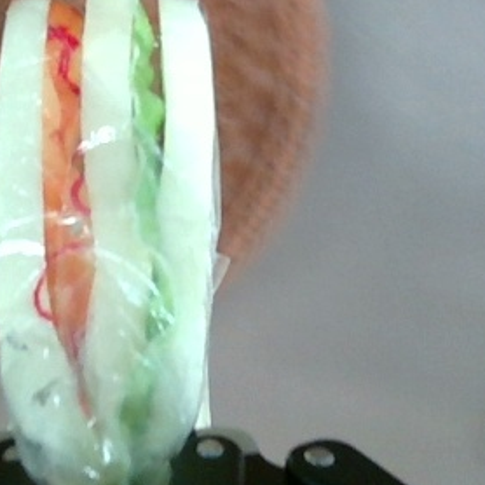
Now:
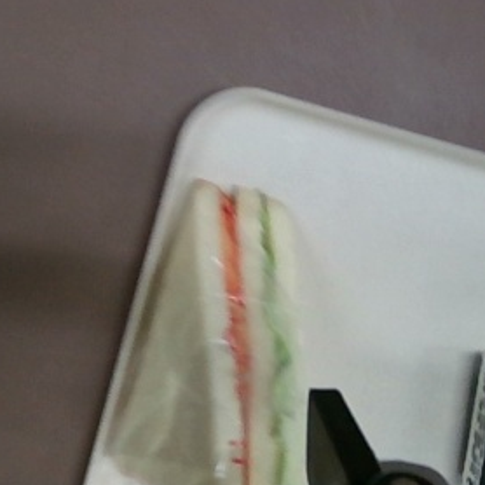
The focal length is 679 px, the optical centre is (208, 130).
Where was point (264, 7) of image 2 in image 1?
out of view
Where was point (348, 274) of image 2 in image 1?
out of view
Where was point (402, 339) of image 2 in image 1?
out of view
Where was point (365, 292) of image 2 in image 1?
out of view
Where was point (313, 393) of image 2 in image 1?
on the gripper
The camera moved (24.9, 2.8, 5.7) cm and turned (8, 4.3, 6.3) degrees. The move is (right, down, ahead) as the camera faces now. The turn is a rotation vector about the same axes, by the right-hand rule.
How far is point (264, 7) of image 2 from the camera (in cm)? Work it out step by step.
Same point in image 1: out of view, so can't triangulate
Estimated depth ~ 34.0 cm
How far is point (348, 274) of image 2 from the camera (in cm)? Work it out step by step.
Same point in image 1: out of view, so can't triangulate
Estimated depth ~ 35.1 cm
